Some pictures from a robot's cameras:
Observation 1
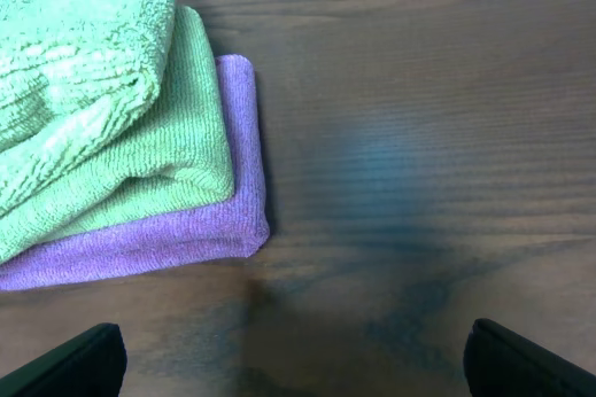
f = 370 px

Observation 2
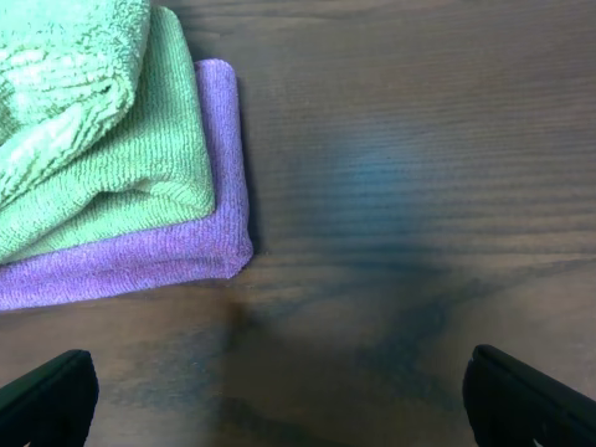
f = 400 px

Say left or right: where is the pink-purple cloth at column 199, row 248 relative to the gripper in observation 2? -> left
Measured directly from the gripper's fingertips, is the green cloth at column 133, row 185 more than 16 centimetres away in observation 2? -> no
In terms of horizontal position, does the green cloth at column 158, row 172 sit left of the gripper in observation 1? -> yes
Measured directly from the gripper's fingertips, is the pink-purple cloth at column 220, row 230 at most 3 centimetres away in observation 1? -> no
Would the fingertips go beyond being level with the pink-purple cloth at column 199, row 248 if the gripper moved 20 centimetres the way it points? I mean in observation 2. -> yes
